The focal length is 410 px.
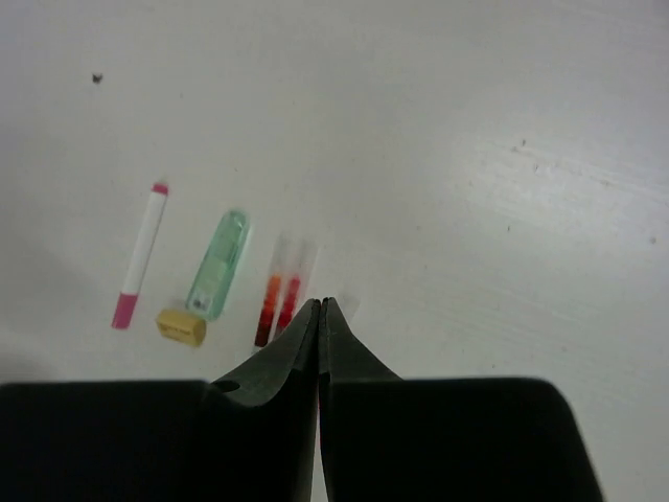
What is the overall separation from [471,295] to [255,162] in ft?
0.61

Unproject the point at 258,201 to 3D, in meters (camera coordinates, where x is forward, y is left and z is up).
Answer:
(0.316, 0.059, 0.040)

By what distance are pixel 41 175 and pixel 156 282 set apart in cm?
15.0

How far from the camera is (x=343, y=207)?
30.2 centimetres

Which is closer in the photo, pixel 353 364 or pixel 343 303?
pixel 353 364

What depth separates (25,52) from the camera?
36.6 centimetres

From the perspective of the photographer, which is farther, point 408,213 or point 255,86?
point 255,86

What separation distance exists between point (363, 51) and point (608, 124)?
0.569ft

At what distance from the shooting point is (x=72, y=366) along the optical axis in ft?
1.15

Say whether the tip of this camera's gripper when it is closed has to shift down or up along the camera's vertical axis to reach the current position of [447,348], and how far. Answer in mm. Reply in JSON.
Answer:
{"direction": "down", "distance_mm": 46}

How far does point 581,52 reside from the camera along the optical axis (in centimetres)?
26.9

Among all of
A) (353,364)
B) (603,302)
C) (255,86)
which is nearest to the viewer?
(353,364)

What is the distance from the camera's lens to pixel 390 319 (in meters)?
0.29

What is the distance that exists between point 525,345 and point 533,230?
0.252 feet

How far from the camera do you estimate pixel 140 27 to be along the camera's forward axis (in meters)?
0.34

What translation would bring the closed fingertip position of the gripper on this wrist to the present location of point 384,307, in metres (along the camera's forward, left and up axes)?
(0.145, -0.039, -0.019)

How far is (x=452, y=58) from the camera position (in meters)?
0.29

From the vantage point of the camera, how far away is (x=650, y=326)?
0.846 feet

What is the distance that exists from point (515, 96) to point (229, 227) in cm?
22.5

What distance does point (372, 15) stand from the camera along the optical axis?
30.0 cm

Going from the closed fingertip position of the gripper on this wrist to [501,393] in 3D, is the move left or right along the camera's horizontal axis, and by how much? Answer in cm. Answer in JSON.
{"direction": "right", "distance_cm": 1.8}

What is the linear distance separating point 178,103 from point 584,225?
12.40 inches

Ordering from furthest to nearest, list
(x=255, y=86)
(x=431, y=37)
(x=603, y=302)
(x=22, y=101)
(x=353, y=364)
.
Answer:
(x=22, y=101) > (x=255, y=86) > (x=431, y=37) > (x=603, y=302) > (x=353, y=364)

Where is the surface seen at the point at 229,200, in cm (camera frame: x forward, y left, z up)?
(32.1, 8.3, 4.2)

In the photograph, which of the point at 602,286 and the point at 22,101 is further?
the point at 22,101

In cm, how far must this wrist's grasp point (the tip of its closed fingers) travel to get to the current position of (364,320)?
15.2

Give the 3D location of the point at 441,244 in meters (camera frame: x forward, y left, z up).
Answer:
(0.286, -0.073, 0.007)
